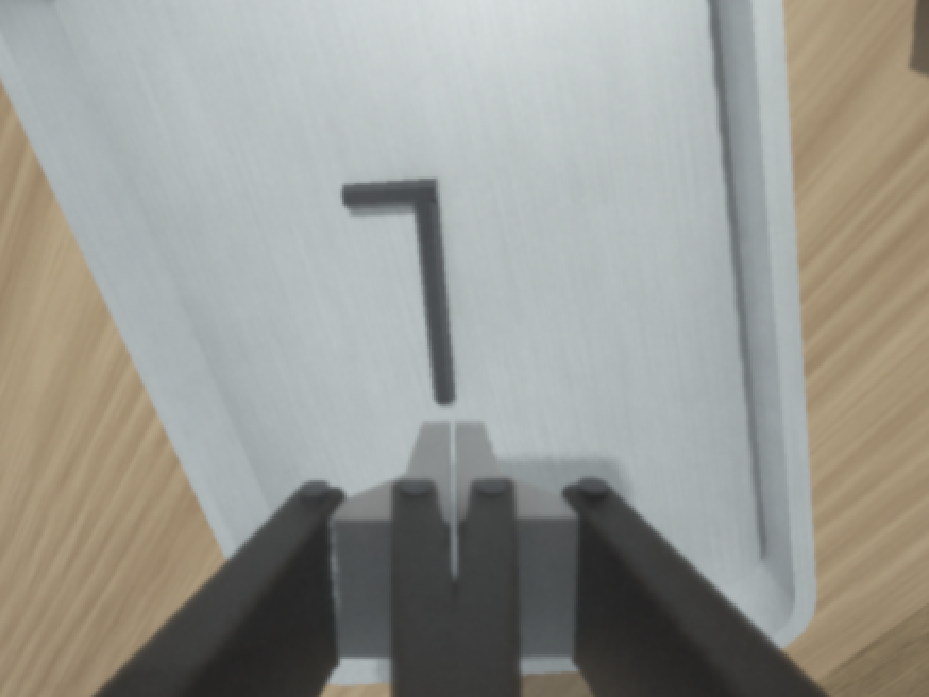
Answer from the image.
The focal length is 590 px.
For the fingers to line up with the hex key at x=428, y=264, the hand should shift 8 millimeters to the left.
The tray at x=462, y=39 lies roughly 122 millimeters from the fingertips.
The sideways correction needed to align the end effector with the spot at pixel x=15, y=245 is 160 millimeters to the left.
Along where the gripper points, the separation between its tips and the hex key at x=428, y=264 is 76 millimeters.
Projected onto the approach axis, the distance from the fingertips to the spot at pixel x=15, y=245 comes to 105 millimeters.
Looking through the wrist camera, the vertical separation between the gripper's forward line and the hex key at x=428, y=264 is 33 millimeters up.
